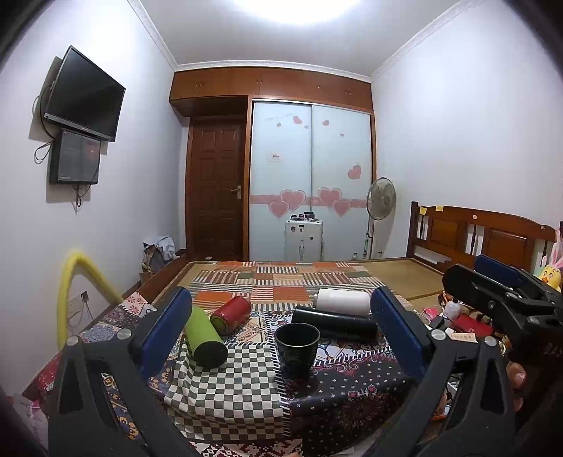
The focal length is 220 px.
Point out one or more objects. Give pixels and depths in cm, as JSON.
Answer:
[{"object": "red bottle", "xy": [231, 314], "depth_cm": 45.5}, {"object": "bed", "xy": [317, 274], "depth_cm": 138.6}, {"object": "black flask", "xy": [334, 322], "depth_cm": 41.9}, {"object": "white bottle", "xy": [343, 301], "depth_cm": 48.1}, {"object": "dark green cup", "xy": [296, 348], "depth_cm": 28.7}, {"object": "green bottle", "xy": [204, 334], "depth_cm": 34.2}]

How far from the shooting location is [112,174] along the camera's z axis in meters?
1.234

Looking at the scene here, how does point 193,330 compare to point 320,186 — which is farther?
point 320,186

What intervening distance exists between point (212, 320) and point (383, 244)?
2.297m

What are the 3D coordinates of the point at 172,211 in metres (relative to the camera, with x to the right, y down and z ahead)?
(-1.451, -0.208, 2.616)

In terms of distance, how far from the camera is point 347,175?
2.432 meters

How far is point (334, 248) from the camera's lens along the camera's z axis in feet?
8.297

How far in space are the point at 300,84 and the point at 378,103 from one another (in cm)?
99.5

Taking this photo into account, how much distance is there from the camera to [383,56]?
5.450 ft

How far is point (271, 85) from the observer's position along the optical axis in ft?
7.107

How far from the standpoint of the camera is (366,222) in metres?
2.525

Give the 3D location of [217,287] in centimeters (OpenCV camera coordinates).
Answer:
(-36.1, 33.9, 114.0)

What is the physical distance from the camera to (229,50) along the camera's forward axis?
5.855 feet

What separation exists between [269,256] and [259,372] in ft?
7.100

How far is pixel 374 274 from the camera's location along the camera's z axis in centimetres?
137.7

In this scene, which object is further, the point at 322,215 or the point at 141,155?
the point at 322,215

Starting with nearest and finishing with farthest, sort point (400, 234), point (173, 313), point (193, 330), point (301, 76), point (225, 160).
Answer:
point (173, 313) → point (193, 330) → point (400, 234) → point (301, 76) → point (225, 160)

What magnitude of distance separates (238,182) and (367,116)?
6.406 feet
